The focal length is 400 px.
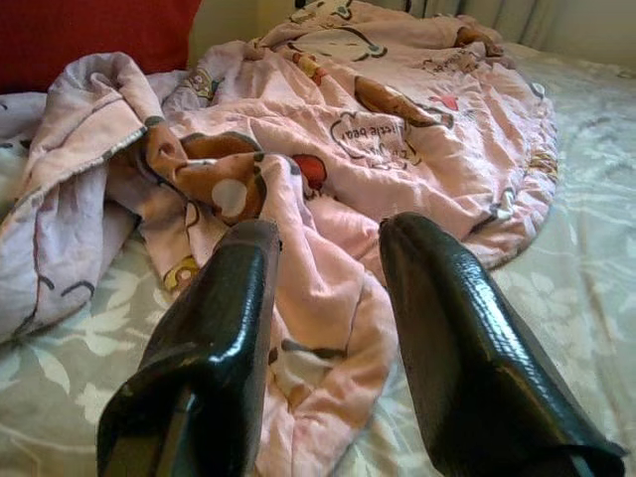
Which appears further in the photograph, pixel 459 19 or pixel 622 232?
pixel 459 19

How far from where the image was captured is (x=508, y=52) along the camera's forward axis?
1.162m

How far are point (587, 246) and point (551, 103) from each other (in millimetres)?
439

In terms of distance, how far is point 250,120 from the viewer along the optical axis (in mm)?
514

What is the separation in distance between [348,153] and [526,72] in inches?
30.09

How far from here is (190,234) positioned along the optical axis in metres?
0.405

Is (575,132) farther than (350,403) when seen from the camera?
Yes

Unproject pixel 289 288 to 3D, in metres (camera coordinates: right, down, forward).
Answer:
(-0.021, 0.048, 0.345)

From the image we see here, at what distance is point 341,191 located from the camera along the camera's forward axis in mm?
489

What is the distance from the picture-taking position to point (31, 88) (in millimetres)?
518

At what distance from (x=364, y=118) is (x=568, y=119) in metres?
0.528

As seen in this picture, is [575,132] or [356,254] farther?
[575,132]

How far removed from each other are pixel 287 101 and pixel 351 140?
0.115 m

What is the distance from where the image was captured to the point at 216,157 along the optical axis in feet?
1.562

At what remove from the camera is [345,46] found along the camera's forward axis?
915 millimetres

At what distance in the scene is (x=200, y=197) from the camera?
418 mm

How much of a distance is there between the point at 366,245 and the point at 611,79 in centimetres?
110.0

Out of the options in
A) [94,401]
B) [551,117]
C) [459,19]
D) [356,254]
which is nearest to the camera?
[94,401]

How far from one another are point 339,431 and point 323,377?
4.2 centimetres

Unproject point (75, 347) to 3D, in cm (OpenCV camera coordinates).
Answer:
(-19.4, 9.3, 32.4)

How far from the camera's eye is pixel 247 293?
65 mm

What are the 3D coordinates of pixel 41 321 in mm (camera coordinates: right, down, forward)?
(-215, 70, 316)

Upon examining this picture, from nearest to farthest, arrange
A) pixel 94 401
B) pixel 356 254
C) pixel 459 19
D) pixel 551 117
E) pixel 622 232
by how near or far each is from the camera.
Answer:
pixel 94 401 → pixel 356 254 → pixel 622 232 → pixel 551 117 → pixel 459 19
